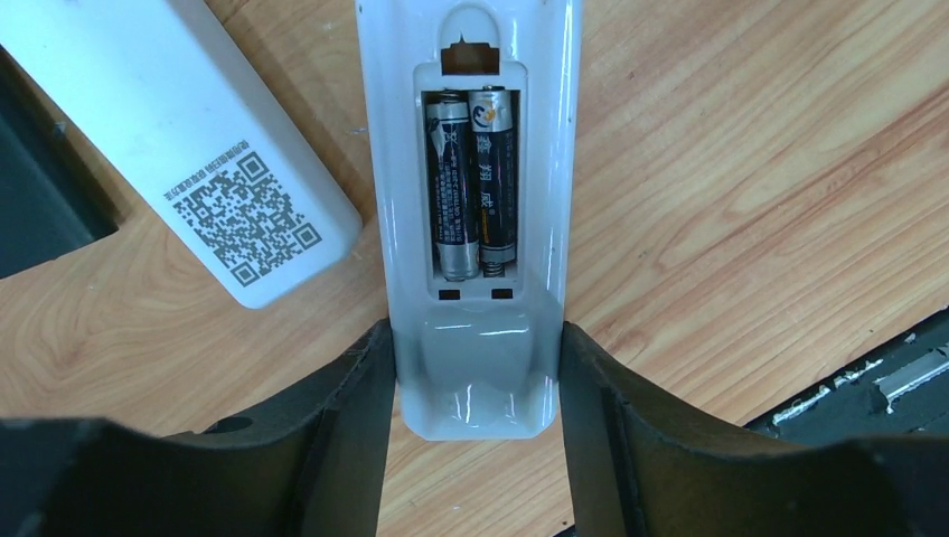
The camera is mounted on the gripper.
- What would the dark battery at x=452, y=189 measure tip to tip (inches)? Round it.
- About 2 inches.
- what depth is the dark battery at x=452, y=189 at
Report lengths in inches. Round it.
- Estimated at 5 inches.
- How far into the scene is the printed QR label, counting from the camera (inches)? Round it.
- The printed QR label sits about 4 inches away.
